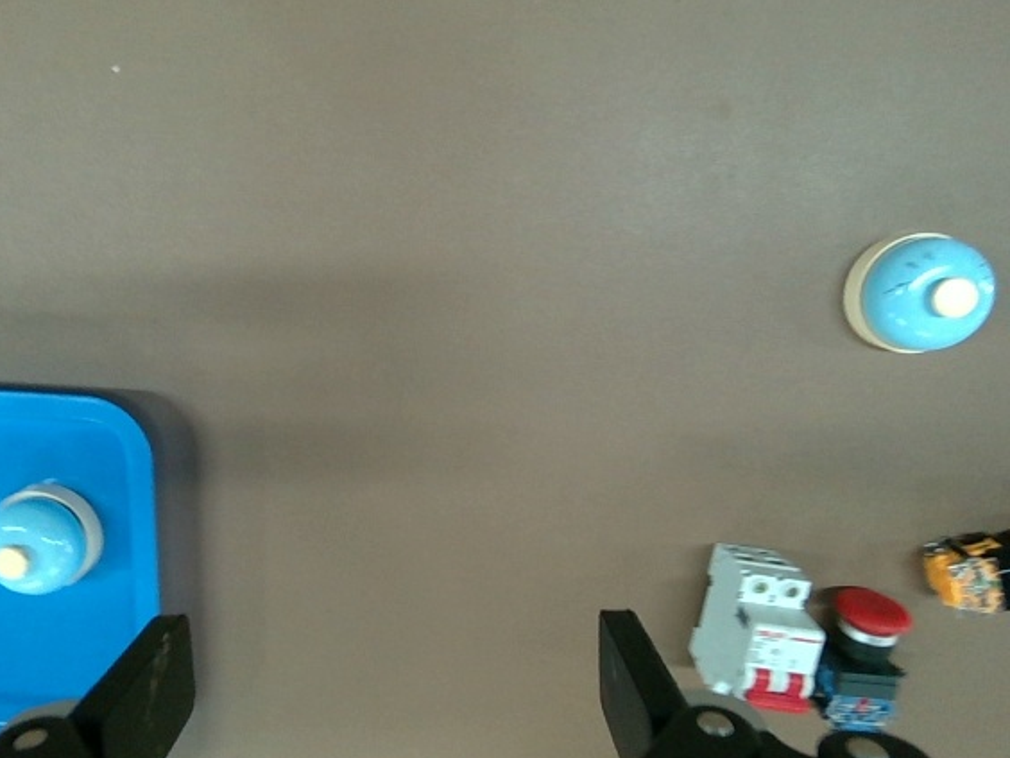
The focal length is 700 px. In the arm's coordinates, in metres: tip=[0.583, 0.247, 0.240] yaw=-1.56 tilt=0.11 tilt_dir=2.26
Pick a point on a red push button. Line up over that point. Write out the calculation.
Red push button: at (867, 628)
Going straight down, the gripper lands at: (454, 398)
Error right in the picture ≈ 0.232 m
Error up in the picture ≈ -0.125 m
Picture right, in the arm's axes = (cos(yaw), sin(yaw)) = (cos(-1.56), sin(-1.56)) = (0.011, -1.000)
Picture up, in the arm's axes = (-sin(yaw), cos(yaw)) = (1.000, 0.011)
Move = error right × picture right + error up × picture up = 0.232 × (0.011, -1.000) + (-0.125) × (1.000, 0.011) = (-0.122, -0.233) m
New position = tip + move = (0.583, 0.247) + (-0.122, -0.233) = (0.461, 0.014) m
Distance to move = √((-0.122)² + (-0.233)²) = 0.263 m
Lined up already (within 0.02 m)? 0.263 ≥ 0.02, so no
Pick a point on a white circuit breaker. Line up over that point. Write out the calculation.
White circuit breaker: at (760, 647)
Going straight down, the gripper lands at: (454, 398)
Error right in the picture ≈ 0.160 m
Error up in the picture ≈ -0.117 m
Picture right, in the arm's axes = (cos(yaw), sin(yaw)) = (cos(-1.56), sin(-1.56)) = (0.011, -1.000)
Picture up, in the arm's axes = (-sin(yaw), cos(yaw)) = (1.000, 0.011)
Move = error right × picture right + error up × picture up = 0.160 × (0.011, -1.000) + (-0.117) × (1.000, 0.011) = (-0.115, -0.161) m
New position = tip + move = (0.583, 0.247) + (-0.115, -0.161) = (0.468, 0.086) m
Distance to move = √((-0.115)² + (-0.161)²) = 0.198 m
Lined up already (within 0.02 m)? 0.198 ≥ 0.02, so no
